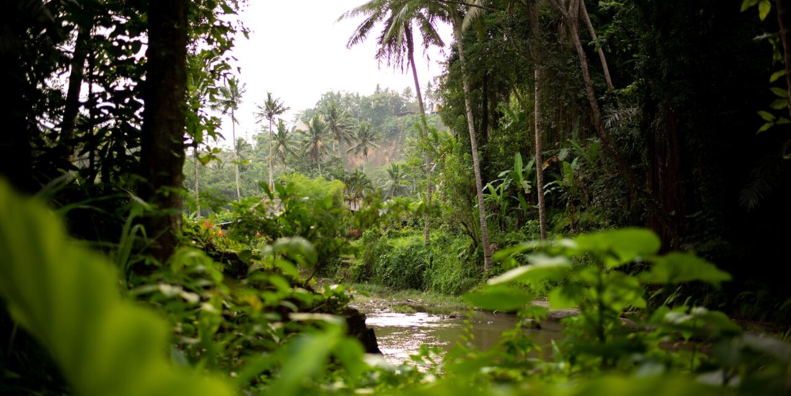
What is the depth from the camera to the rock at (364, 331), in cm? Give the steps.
Opposite edges: (347, 307), (375, 354)
True size across the line of sight ≈ 37.3 cm
Size in the image = √((375 - 347)² + (354 - 307)²) = 55 px
Focal length ≈ 490 px
Depth = focal length · true size / size in the image = 490 · 37.3 / 55 = 332.3 cm
